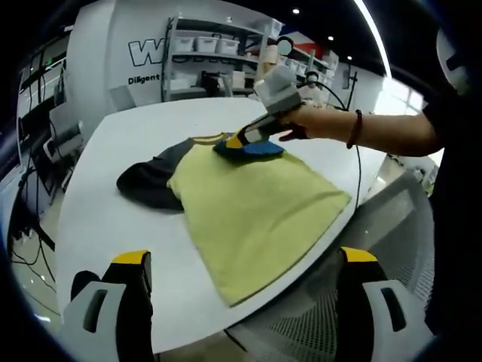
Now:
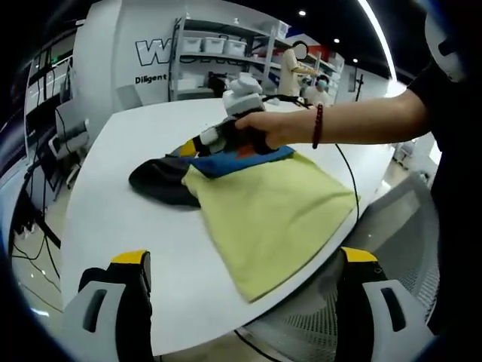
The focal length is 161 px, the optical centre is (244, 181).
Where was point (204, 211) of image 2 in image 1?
[187, 214]
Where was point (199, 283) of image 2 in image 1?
[182, 286]
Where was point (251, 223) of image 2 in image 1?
[235, 226]
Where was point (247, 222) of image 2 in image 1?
[230, 225]
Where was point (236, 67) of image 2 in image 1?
[229, 66]
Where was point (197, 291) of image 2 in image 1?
[180, 294]
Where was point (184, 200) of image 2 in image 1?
[168, 203]
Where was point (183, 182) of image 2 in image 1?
[168, 185]
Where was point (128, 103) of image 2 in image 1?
[121, 104]
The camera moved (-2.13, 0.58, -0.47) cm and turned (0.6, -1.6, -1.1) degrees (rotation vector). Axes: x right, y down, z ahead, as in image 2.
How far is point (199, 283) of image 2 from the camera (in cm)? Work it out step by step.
Match in image 1: (182, 286)
Lens distortion: too large to triangulate
Estimated depth ~ 16.9 cm
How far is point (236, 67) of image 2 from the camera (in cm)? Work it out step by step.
Match in image 1: (229, 66)
Lens distortion: too large to triangulate
Estimated depth ~ 253.6 cm
